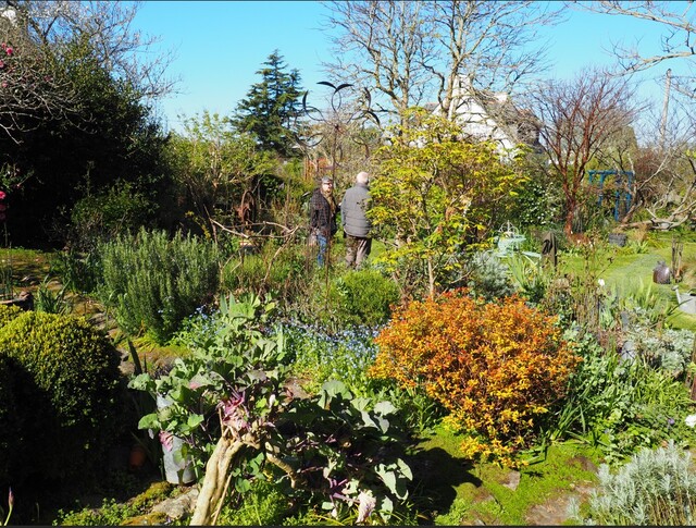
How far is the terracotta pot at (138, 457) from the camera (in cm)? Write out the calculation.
Edge pixels: (137, 444), (137, 469)
Actual span ≈ 15.9 cm
Span in pixels = 469 − 444 = 25 px
Focal length ≈ 590 px
Depth = focal length × actual span ÷ span in pixels = 590 × 15.9 ÷ 25 = 375.2 cm
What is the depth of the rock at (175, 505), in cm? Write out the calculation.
Edge pixels: (152, 511), (198, 489)
Actual span ≈ 29.3 cm
Span in pixels = √((198 − 152)² + (511 − 489)²) = 51 px
Depth = focal length × actual span ÷ span in pixels = 590 × 29.3 ÷ 51 = 339.0 cm
